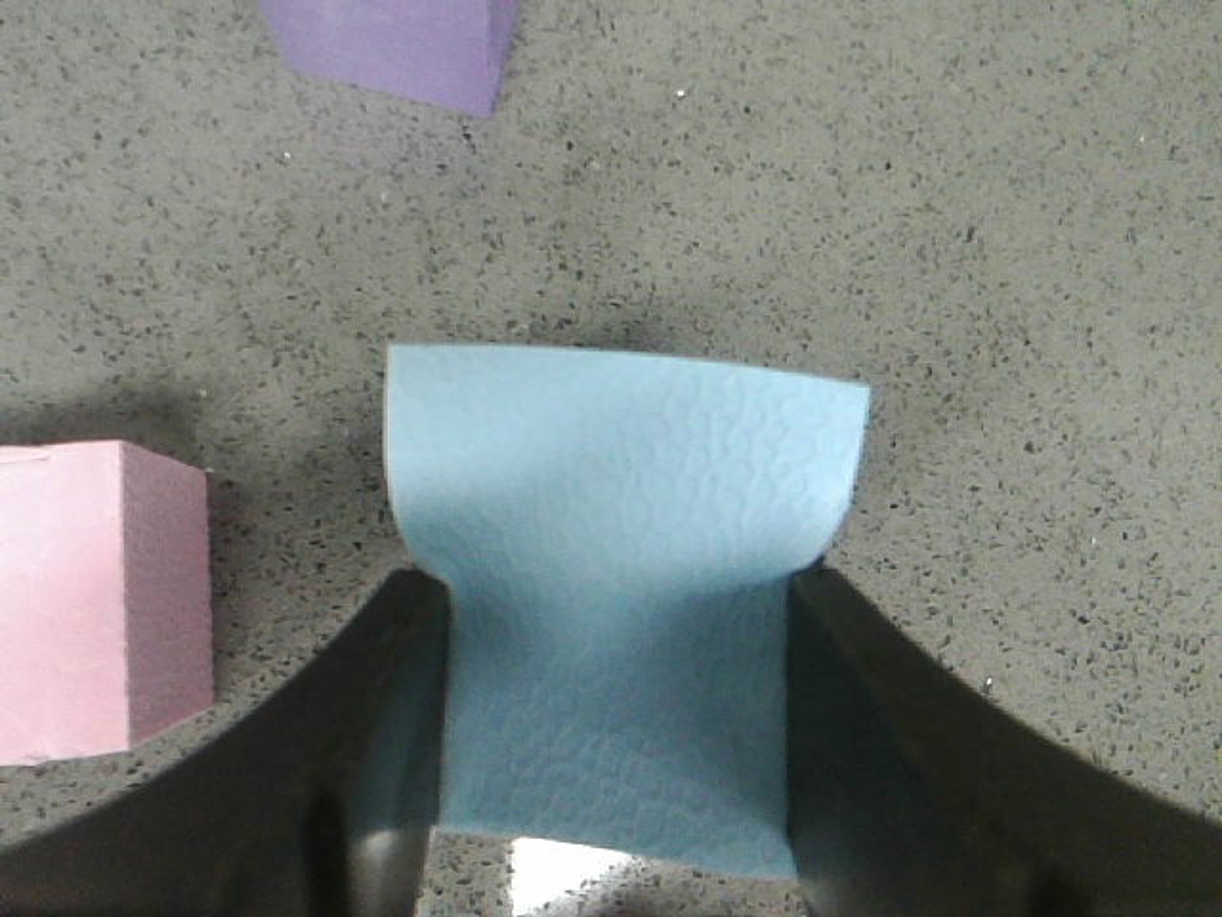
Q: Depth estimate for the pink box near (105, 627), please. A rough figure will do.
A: 18 cm.
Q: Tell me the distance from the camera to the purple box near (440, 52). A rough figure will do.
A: 24 cm.
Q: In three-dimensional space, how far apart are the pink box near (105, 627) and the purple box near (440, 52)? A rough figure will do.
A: 16 cm.
